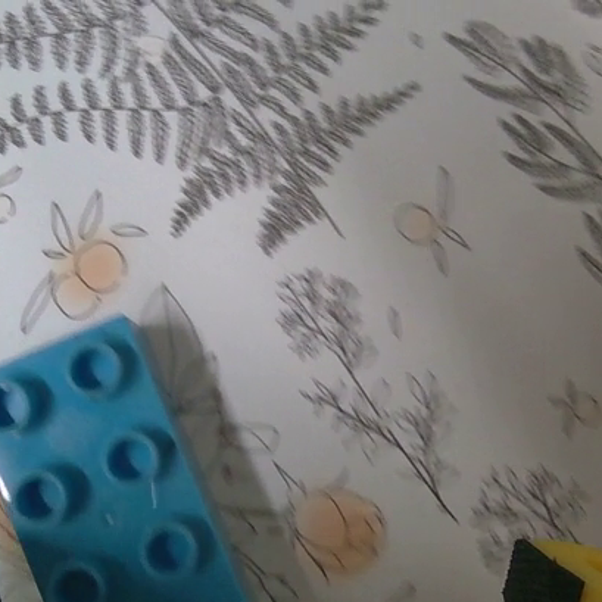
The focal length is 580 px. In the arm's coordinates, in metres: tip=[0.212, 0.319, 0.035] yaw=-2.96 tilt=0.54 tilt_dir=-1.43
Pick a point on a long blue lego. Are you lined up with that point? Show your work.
Long blue lego: pixel (137, 574)
Spot straight below the gripper: (250, 561)
Offset right in the image ≈ -0.020 m
Offset up in the image ≈ -0.001 m
Image right, in the arm's axes = (cos(yaw), sin(yaw)) = (cos(-2.96), sin(-2.96)) = (-0.984, -0.181)
Image up, in the arm's axes = (-sin(yaw), cos(yaw)) = (0.181, -0.984)
Move = offset right × image right + offset up × image up = -0.020 × (-0.984, -0.181) + (-0.001) × (0.181, -0.984) = (0.019, 0.005) m
Target = tip + move = (0.212, 0.319) + (0.019, 0.005) = (0.231, 0.324) m
Distance to move = √(0.019² + 0.005²) = 0.01965 m
Lined up (within 0.02 m)? 0.01965 < 0.02, so yes
